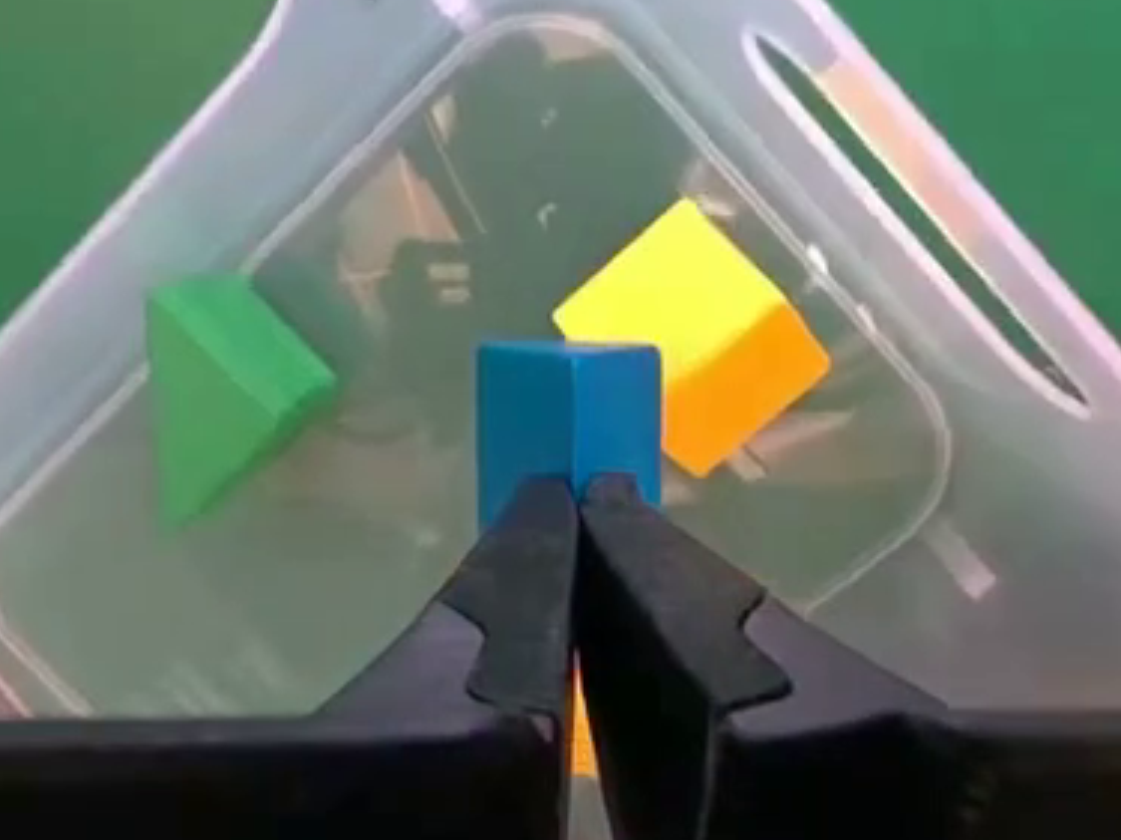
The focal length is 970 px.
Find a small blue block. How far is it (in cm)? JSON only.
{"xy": [566, 408], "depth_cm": 10.6}
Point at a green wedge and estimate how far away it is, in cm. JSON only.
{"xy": [231, 378], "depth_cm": 15.7}
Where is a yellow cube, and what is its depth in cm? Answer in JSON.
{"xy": [692, 345], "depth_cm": 16.0}
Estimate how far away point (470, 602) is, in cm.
7.3
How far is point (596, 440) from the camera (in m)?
0.108
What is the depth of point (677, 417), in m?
0.161
